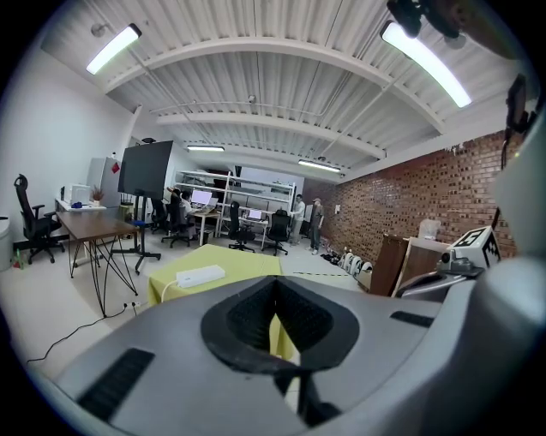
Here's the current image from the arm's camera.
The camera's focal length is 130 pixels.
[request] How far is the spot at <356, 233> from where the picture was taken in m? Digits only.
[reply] 2.97
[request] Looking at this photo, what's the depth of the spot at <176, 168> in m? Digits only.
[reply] 3.37
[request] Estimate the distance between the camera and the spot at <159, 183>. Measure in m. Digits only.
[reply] 1.16
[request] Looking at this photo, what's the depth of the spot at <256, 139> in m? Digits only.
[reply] 3.06
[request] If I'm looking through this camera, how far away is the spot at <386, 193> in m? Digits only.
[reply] 2.13
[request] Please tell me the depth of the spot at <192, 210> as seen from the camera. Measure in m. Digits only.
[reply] 2.62
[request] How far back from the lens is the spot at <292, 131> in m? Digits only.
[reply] 2.16
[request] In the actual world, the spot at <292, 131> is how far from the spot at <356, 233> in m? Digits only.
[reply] 2.81
